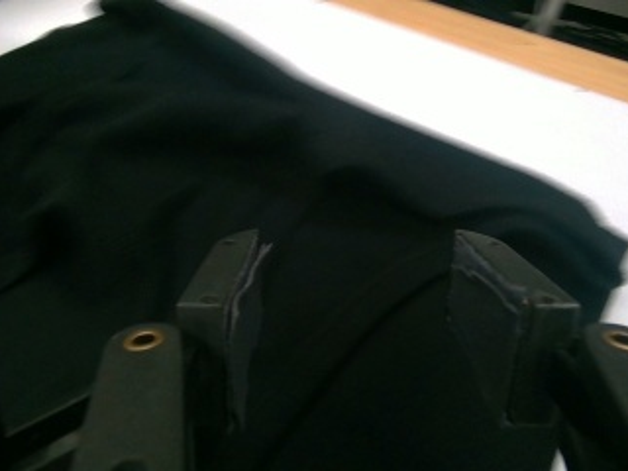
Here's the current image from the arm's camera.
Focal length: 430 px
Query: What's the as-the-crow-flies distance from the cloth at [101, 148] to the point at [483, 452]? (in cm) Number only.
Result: 21.0
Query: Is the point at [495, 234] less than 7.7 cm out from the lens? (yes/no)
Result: No
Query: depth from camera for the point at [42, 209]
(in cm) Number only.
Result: 18.7
